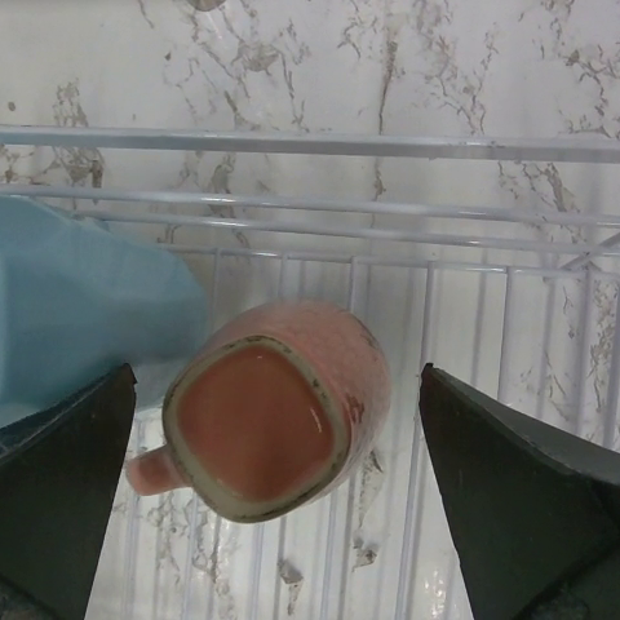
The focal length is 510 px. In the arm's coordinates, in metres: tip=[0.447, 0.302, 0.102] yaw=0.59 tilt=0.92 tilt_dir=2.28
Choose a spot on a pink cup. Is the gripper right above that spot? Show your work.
Pink cup: at (279, 406)
Spot straight below the gripper: (275, 381)
Gap right in the picture: about 0.005 m
Gap up in the picture: about -0.003 m
Picture right, in the arm's axes = (cos(yaw), sin(yaw)) = (cos(0.59), sin(0.59)) = (0.831, 0.556)
Picture up, in the arm's axes = (-sin(yaw), cos(yaw)) = (-0.556, 0.831)
Move = gap right * picture right + gap up * picture up = 0.005 * (0.831, 0.556) + (-0.003) * (-0.556, 0.831) = (0.006, 0.000) m
New position = tip + move = (0.447, 0.302) + (0.006, 0.000) = (0.453, 0.302) m
Length of the move = sqrt(0.006^2 + 0.000^2) = 0.006 m
Lined up (within 0.02 m)? 0.006 < 0.02, so yes
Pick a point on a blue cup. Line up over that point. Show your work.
Blue cup: at (7, 300)
Spot straight below the gripper: (275, 381)
Gap right in the picture: about -0.053 m
Gap up in the picture: about 0.022 m
Picture right, in the arm's axes = (cos(yaw), sin(yaw)) = (cos(0.59), sin(0.59)) = (0.831, 0.556)
Picture up, in the arm's axes = (-sin(yaw), cos(yaw)) = (-0.556, 0.831)
Move = gap right * picture right + gap up * picture up = -0.053 * (0.831, 0.556) + 0.022 * (-0.556, 0.831) = (-0.056, -0.011) m
New position = tip + move = (0.447, 0.302) + (-0.056, -0.011) = (0.391, 0.291) m
Length of the move = sqrt((-0.056)^2 + (-0.011)^2) = 0.057 m
Lined up to begin with (within 0.02 m)? 0.057 >= 0.02, so no
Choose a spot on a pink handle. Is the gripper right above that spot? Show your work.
Pink handle: at (153, 474)
Spot straight below the gripper: (275, 381)
Gap right in the picture: about -0.028 m
Gap up in the picture: about -0.022 m
Picture right, in the arm's axes = (cos(yaw), sin(yaw)) = (cos(0.59), sin(0.59)) = (0.831, 0.556)
Picture up, in the arm's axes = (-sin(yaw), cos(yaw)) = (-0.556, 0.831)
Move = gap right * picture right + gap up * picture up = -0.028 * (0.831, 0.556) + (-0.022) * (-0.556, 0.831) = (-0.011, -0.034) m
New position = tip + move = (0.447, 0.302) + (-0.011, -0.034) = (0.436, 0.268) m
Length of the move = sqrt((-0.011)^2 + (-0.034)^2) = 0.036 m
Lined up (within 0.02 m)? 0.036 >= 0.02, so no
